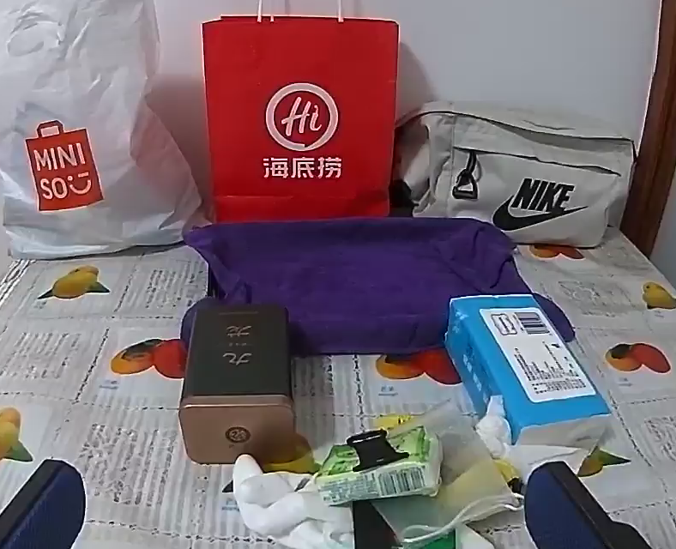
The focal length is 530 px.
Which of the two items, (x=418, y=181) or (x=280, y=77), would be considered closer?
(x=280, y=77)

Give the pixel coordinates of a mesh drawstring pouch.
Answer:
(457, 496)

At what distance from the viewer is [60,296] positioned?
0.537 m

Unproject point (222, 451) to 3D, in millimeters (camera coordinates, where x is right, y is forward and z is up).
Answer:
(-84, 363, -129)

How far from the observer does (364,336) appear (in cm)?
47.6

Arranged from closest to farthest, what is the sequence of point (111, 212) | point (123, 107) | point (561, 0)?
point (123, 107) → point (111, 212) → point (561, 0)

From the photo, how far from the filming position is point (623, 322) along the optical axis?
0.565m

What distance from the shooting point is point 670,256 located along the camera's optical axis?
80.9 centimetres

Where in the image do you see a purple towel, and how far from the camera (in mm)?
(359, 277), 598 mm

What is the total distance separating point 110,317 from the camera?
0.511 meters

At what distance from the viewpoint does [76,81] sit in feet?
1.589

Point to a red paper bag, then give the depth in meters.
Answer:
[303, 123], 0.616 meters

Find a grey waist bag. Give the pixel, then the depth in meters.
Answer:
(526, 178), 0.659 meters

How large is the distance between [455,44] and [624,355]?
484 millimetres

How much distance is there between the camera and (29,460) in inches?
13.61

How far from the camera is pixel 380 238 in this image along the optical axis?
0.658 metres

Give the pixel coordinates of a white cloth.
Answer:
(277,496)

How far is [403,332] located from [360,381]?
6.1 centimetres

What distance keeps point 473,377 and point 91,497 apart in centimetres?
32.0

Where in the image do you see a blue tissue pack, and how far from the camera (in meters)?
(522, 367), 0.397 meters

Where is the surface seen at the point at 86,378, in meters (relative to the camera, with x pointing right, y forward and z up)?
(-0.228, 0.433, -0.092)

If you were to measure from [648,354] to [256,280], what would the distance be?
450 mm

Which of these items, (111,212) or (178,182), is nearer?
(111,212)
